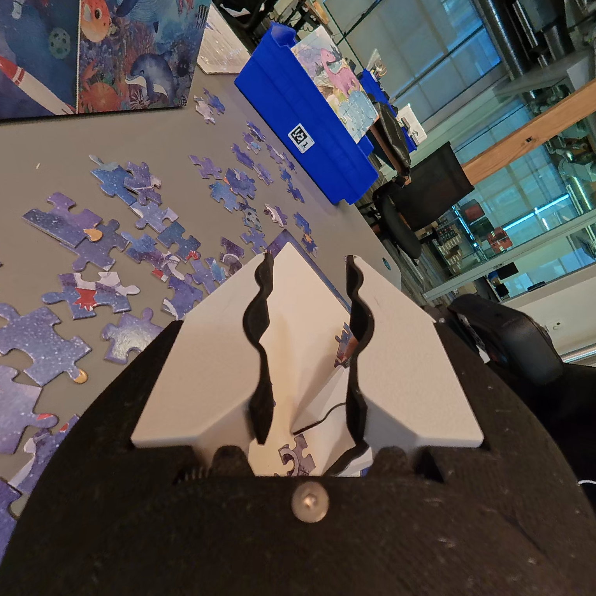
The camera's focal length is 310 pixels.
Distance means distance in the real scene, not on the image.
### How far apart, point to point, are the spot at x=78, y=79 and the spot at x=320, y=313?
around 28.7 cm

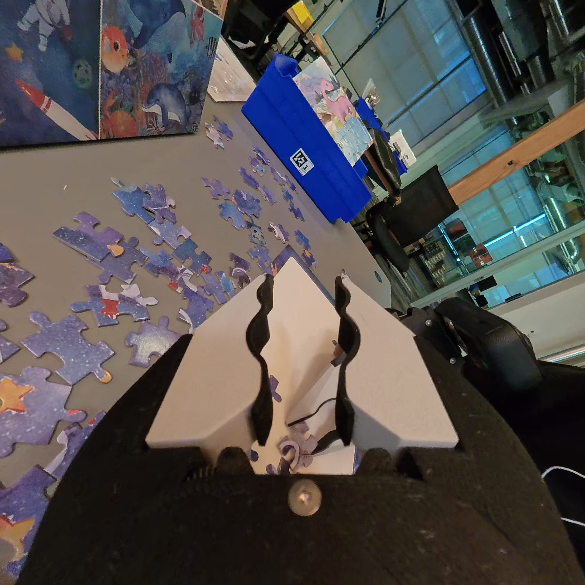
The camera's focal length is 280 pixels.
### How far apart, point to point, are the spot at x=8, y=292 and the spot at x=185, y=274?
around 10.5 cm

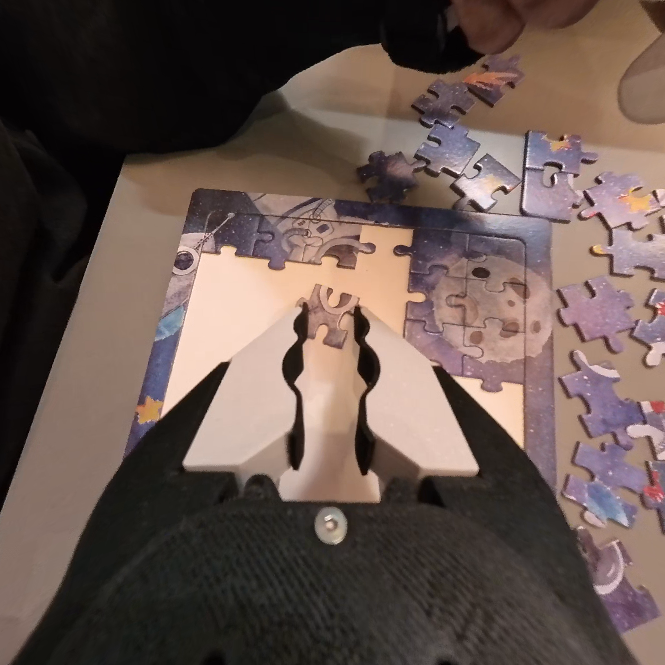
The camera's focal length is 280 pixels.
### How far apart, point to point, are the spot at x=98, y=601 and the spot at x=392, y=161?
around 21.2 cm

